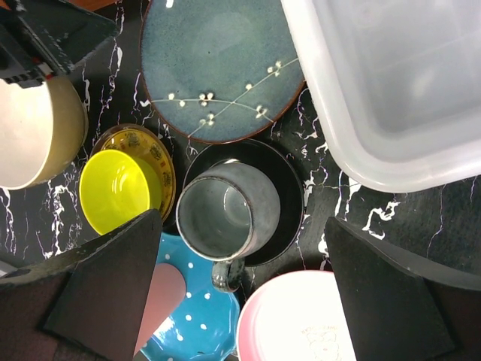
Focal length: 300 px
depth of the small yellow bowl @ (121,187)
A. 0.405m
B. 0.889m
A. 0.405m
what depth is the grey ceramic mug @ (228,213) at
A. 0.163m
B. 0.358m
B. 0.358m
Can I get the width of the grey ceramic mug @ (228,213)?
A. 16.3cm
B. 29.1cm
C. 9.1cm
C. 9.1cm
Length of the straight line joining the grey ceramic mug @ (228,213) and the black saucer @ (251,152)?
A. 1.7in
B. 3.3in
B. 3.3in
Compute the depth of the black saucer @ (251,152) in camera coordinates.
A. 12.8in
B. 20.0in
A. 12.8in
